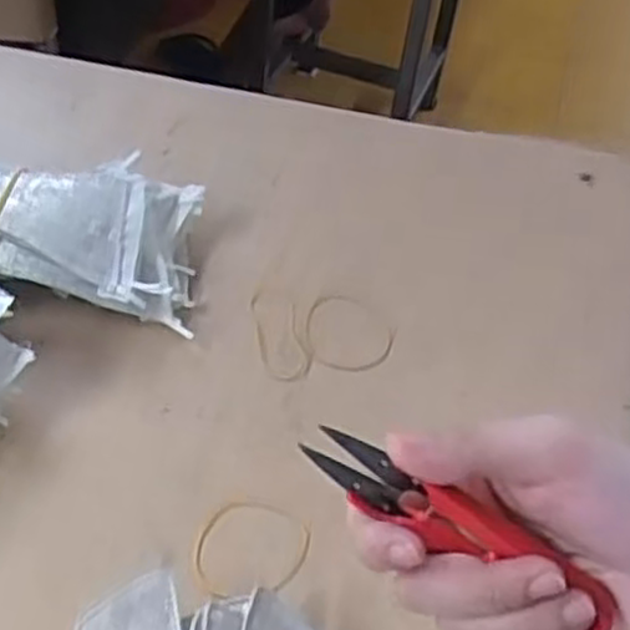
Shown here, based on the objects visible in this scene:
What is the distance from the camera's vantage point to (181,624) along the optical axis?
347mm

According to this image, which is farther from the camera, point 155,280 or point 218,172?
point 218,172

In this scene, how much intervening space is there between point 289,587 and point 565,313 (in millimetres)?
219

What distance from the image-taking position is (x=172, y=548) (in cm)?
40.2

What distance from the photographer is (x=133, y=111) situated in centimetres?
57.6

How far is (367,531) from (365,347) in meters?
0.188

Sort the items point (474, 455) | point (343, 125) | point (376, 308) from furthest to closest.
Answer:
point (343, 125) → point (376, 308) → point (474, 455)

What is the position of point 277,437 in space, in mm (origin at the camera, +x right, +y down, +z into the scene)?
(-19, 59, 444)

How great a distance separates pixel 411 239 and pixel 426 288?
1.29 inches

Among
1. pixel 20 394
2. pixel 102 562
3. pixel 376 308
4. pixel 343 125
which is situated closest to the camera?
pixel 102 562

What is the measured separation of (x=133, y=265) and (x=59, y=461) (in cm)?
10.3

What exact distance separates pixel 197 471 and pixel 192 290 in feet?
0.359

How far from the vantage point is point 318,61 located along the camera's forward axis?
1722 millimetres

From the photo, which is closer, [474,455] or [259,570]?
[474,455]

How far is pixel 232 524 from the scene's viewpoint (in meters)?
0.411

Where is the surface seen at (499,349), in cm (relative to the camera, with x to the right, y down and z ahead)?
(9.7, 1.8, 49.1)

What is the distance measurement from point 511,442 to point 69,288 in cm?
25.1

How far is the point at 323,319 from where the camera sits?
488 millimetres

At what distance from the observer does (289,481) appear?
1.403 ft

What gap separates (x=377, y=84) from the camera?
170.5cm

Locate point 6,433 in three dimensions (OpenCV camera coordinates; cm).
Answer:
(-14.6, 5.6, 42.6)

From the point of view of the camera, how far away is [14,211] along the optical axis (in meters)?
0.451

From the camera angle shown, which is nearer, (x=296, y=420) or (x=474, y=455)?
(x=474, y=455)
